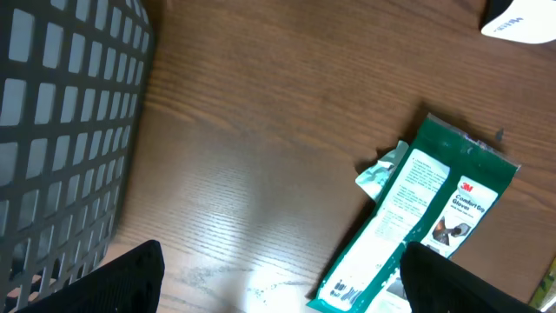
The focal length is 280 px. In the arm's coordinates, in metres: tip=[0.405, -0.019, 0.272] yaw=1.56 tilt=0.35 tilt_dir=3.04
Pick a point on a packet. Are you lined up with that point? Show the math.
Packet: at (450, 179)
Spot straight below the gripper: (271, 158)
Error right in the image: about 0.217 m
Error up in the image: about -0.017 m
Image right, in the arm's axes = (cos(yaw), sin(yaw)) = (cos(1.56), sin(1.56)) = (0.011, 1.000)
Image up, in the arm's axes = (-sin(yaw), cos(yaw)) = (-1.000, 0.011)
Move = error right * image right + error up * image up = 0.217 * (0.011, 1.000) + (-0.017) * (-1.000, 0.011) = (0.019, 0.217) m
New position = tip + move = (0.405, -0.019) + (0.019, 0.217) = (0.424, 0.198) m
Length of the move = sqrt(0.019^2 + 0.217^2) = 0.218 m
Lined up (within 0.02 m)? 0.218 >= 0.02, so no
